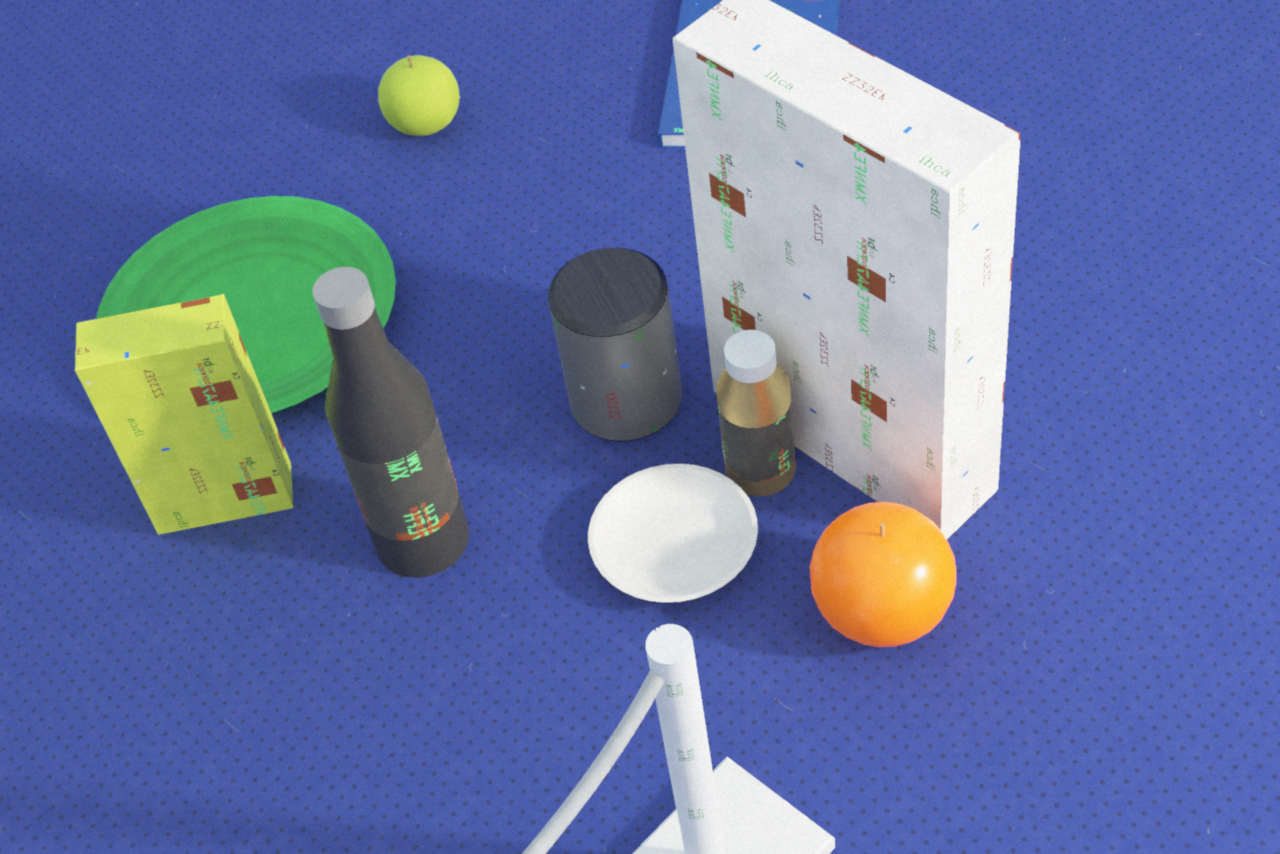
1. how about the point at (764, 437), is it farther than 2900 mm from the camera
No.
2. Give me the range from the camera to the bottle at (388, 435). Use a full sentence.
Seen from the camera, the bottle at (388, 435) lies at a depth of 1095 mm.
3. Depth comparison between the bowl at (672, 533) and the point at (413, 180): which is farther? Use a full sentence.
Given the bowl at (672, 533) and the point at (413, 180), the farther one from the lens is the point at (413, 180).
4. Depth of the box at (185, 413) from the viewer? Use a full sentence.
As far as I can tell, the box at (185, 413) is 1161 mm from the camera.
